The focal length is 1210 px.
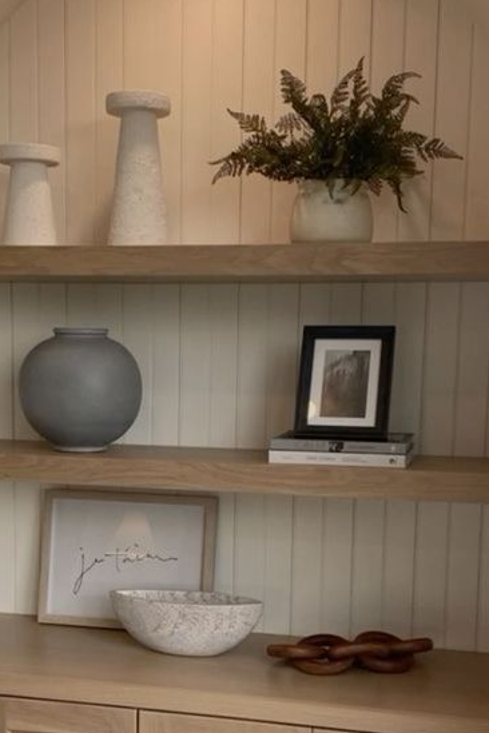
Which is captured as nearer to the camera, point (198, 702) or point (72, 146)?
point (198, 702)

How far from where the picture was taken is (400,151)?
2.32 meters

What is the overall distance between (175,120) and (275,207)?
0.95 ft

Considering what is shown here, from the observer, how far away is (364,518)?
8.30ft

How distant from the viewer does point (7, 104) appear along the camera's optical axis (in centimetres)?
271

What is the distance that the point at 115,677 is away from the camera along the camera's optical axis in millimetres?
2247

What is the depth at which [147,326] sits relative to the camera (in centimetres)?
265

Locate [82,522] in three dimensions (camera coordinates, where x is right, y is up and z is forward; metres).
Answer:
(-0.36, -0.35, 2.68)

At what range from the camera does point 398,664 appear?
231 centimetres

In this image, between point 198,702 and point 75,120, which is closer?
point 198,702

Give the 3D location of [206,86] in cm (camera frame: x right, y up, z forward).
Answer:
(-8, 58, 260)

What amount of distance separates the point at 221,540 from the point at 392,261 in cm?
77

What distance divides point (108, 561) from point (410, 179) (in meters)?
1.03

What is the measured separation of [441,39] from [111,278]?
80cm

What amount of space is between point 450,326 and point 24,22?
1127 mm

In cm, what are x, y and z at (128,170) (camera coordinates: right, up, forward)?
(-23, 39, 246)

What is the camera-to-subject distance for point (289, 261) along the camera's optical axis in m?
2.23

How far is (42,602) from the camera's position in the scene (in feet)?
8.73

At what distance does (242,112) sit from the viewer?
8.43 ft

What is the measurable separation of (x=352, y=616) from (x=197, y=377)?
0.61 m
